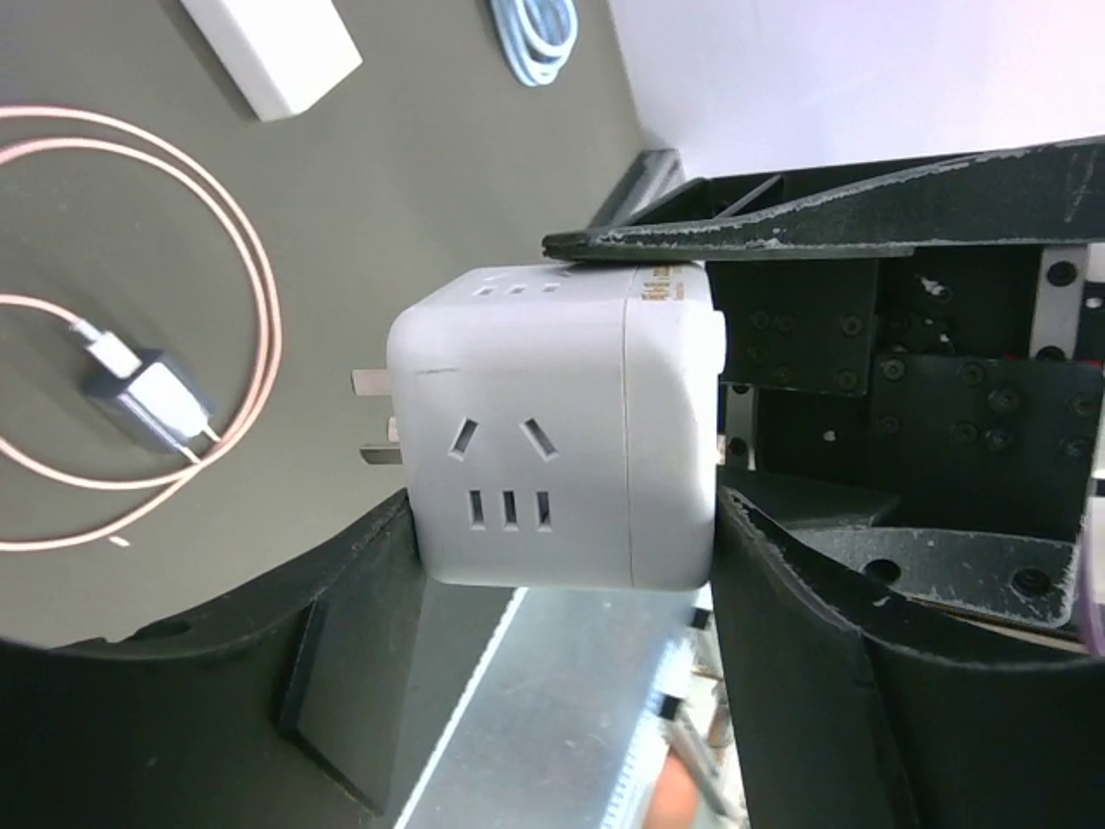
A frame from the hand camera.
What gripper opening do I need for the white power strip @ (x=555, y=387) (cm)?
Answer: 5.7 cm
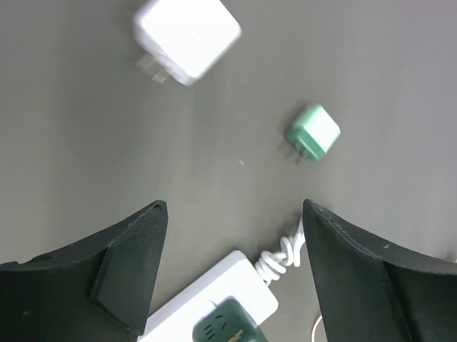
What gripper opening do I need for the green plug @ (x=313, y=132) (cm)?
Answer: 4.7 cm
